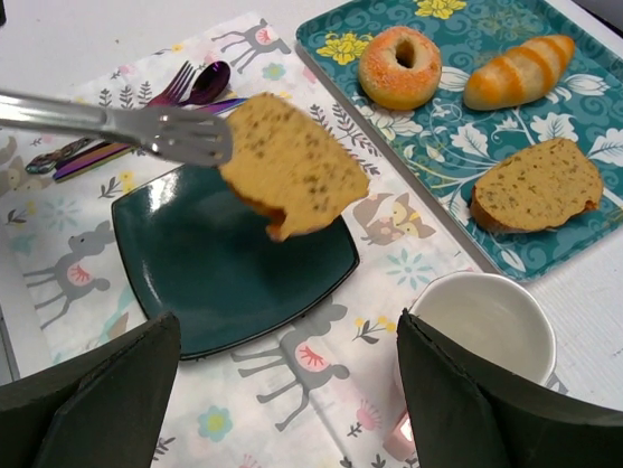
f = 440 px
The actual length of the bread seen at [548, 184] is close to 11.8 centimetres.
To grasp the glazed donut, the gripper must open about 8.4 centimetres.
From where the picture was taken, the glazed donut is about 46.1 centimetres away.
Between the teal tray and the bread seen at [548, 184], the nearer to the camera turns out to be the bread.
